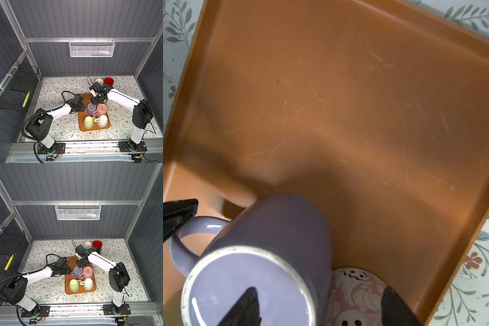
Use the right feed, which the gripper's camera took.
- horizontal and vertical fingertip correction for the pink mug at x=351, y=320 (mm; count right and down as positive): +20, +47
- the pink mug at x=351, y=320 ahead of fingertips along the approach axis (mm): 19
